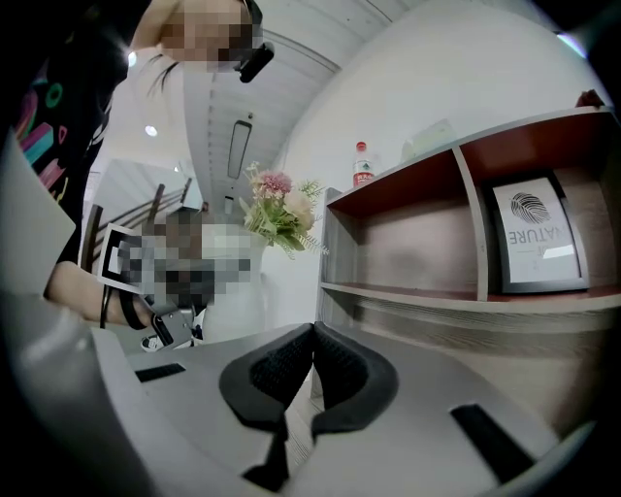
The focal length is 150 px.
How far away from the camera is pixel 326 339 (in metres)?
0.085

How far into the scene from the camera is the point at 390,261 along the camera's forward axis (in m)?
0.366

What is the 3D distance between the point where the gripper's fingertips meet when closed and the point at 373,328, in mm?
338

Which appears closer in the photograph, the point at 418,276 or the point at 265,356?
the point at 265,356

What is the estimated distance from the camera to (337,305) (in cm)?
40.6

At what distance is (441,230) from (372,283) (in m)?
0.229

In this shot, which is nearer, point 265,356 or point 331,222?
point 265,356

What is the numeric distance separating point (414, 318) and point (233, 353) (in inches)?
13.94

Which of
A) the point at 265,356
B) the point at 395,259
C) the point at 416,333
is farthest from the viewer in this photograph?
the point at 395,259

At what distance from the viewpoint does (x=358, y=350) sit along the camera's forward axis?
6.4cm

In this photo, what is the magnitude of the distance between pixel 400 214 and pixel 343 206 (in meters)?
0.164

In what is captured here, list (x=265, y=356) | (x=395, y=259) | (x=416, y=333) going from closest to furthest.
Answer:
1. (x=265, y=356)
2. (x=416, y=333)
3. (x=395, y=259)

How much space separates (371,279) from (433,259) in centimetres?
17.9

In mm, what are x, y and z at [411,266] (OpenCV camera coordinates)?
(241, 45, 315)

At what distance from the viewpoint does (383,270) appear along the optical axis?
1.244 feet

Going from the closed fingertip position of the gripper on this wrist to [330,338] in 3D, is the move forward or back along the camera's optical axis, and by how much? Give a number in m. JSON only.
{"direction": "back", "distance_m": 0.025}

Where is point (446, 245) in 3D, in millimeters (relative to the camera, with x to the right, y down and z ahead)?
(292, -6, 254)

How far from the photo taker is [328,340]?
8.3 centimetres

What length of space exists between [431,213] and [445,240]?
75 mm

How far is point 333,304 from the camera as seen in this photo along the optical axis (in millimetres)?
400

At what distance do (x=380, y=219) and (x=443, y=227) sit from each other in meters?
0.177

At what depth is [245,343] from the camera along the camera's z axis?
0.072m

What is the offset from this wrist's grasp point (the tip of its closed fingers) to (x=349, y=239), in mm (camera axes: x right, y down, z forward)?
(130, -81, 368)

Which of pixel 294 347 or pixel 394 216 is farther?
pixel 394 216

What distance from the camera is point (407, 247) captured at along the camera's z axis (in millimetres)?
334

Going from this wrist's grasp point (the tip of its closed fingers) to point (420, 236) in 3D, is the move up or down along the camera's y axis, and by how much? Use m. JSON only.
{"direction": "up", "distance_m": 0.081}

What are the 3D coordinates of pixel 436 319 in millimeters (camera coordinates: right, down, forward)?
(253, 148, 230)
